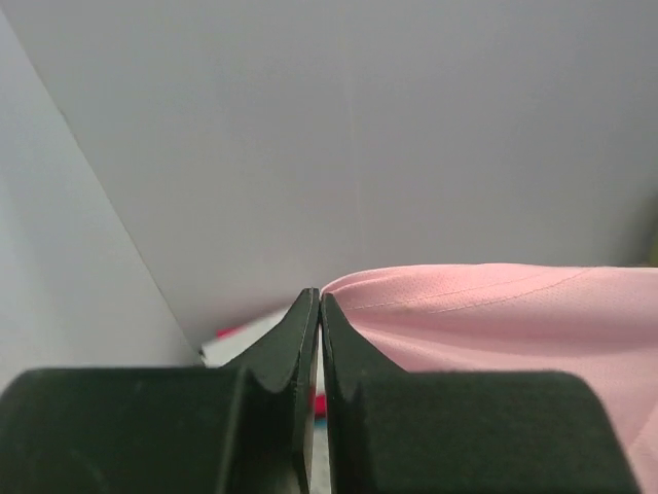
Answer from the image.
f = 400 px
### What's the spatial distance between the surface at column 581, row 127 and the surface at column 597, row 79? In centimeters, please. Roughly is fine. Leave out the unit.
7

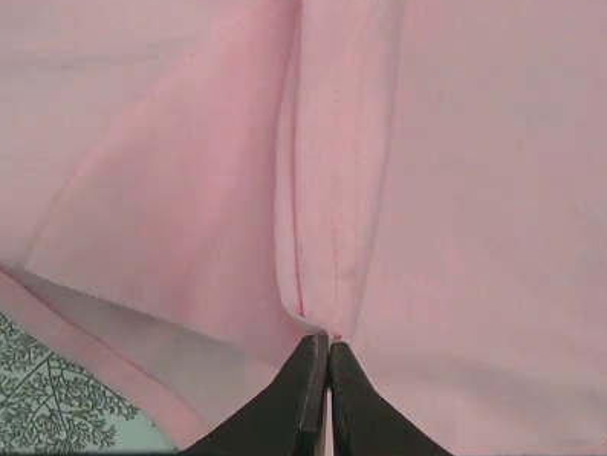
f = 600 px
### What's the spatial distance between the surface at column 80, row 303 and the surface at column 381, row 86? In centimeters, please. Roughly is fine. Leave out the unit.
14

